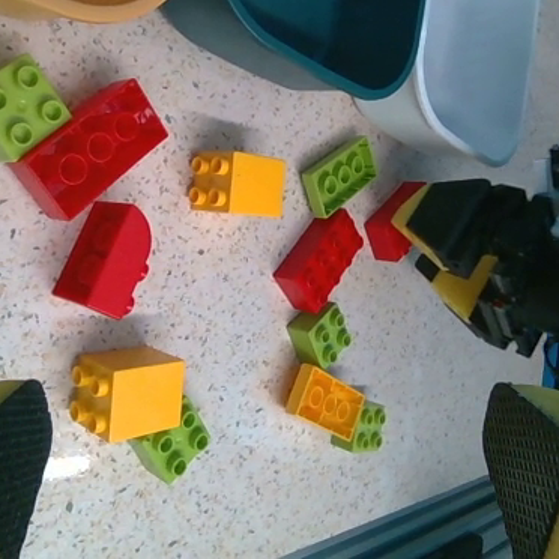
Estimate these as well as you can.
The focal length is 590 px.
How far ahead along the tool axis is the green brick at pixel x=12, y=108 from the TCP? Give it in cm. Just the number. 15.0
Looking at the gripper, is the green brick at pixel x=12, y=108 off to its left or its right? left
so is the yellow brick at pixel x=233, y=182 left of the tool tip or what yes
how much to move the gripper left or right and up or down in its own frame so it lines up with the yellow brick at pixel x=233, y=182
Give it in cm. left by 1.7 / down by 5.4
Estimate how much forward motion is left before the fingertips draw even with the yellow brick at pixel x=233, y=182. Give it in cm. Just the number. 19.7
